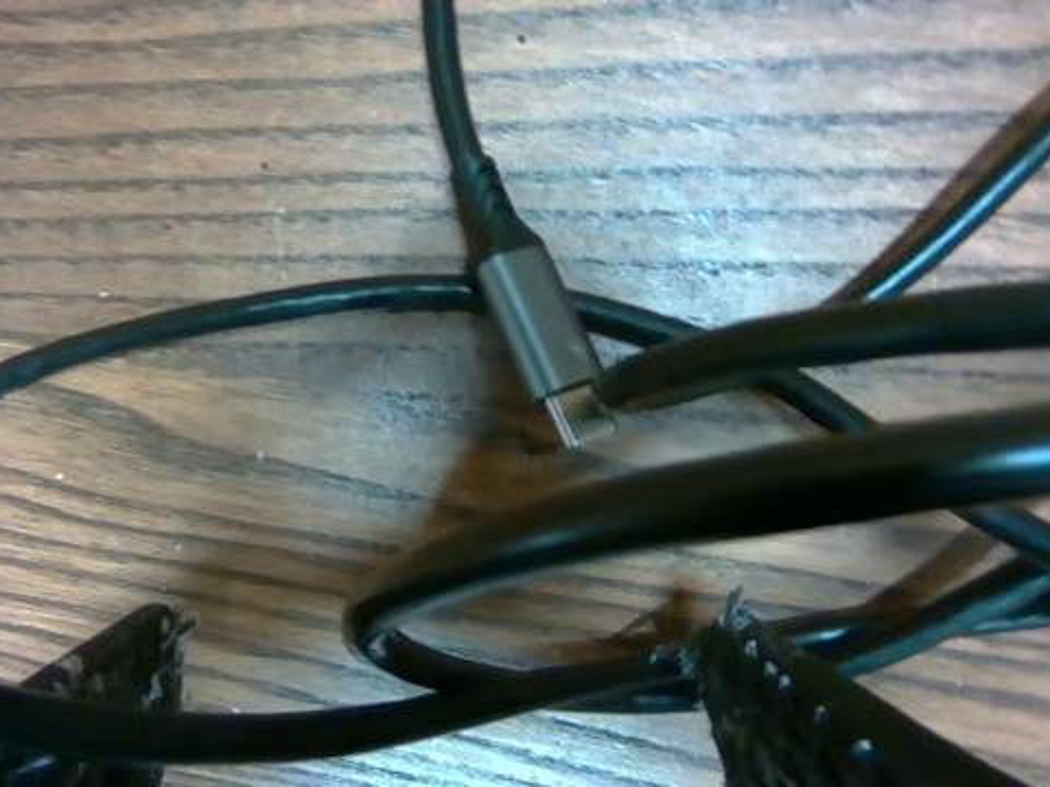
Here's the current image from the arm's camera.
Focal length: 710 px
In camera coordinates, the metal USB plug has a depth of 10 cm.
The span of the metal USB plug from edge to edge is 1 cm.
